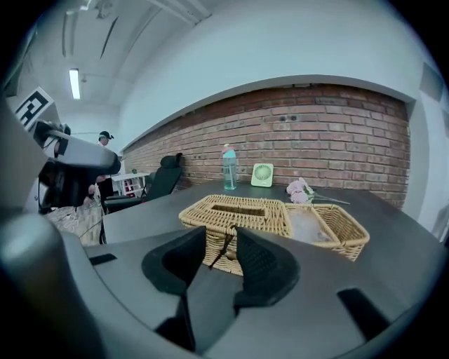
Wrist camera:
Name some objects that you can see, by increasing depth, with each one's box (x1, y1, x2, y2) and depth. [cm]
wicker basket: [179, 195, 293, 276]; 17.9 cm
pink flower: [290, 191, 309, 203]; 35.8 cm
pink flower: [286, 180, 304, 195]; 40.4 cm
blue plastic bottle: [222, 144, 237, 190]; 60.3 cm
green square fan: [251, 163, 274, 187]; 68.1 cm
black office chair: [105, 153, 182, 213]; 99.3 cm

